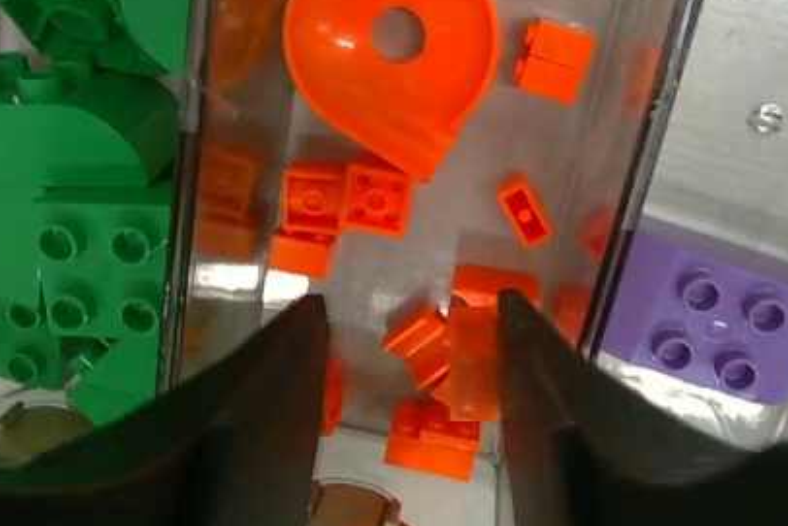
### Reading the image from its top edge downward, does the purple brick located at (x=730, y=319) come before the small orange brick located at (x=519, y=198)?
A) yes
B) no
B

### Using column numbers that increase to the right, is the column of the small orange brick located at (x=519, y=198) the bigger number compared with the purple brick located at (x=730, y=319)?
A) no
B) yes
A

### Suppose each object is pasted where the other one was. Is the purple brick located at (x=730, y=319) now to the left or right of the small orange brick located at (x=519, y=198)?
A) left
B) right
A

